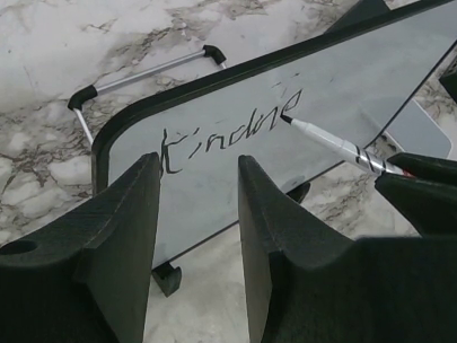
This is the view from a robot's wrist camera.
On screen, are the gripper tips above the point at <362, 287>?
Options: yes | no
yes

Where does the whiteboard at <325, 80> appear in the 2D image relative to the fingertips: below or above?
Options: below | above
above

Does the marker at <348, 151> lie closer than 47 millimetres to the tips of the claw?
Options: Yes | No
No

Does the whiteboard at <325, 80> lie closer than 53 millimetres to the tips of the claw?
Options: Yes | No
No

